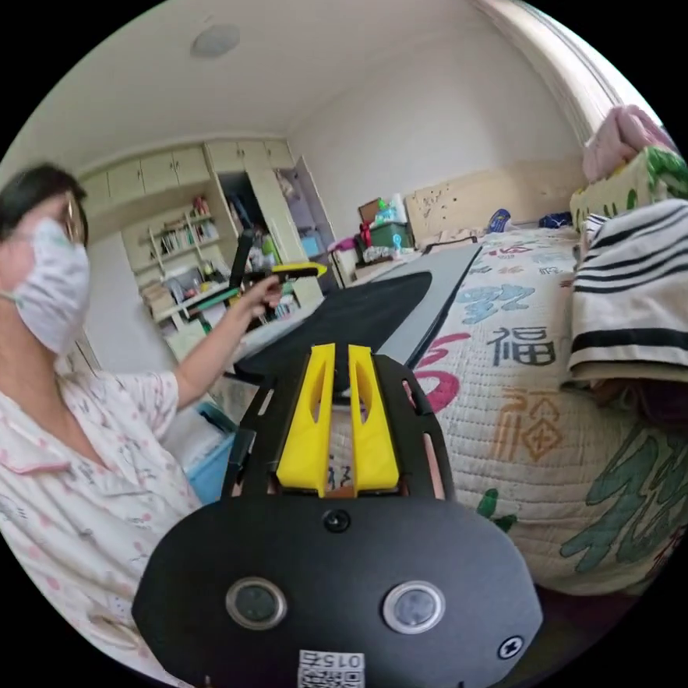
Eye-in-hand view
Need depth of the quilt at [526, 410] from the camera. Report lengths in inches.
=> The quilt at [526, 410] sits about 12.0 in away.
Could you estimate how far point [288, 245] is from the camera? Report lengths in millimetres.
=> 5568 mm or so.
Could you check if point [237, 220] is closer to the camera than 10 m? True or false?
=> true
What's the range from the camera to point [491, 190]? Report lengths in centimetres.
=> 320.2 cm from the camera.
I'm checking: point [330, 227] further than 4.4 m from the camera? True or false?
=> true
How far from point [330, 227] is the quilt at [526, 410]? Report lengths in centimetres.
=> Around 659.9 cm.
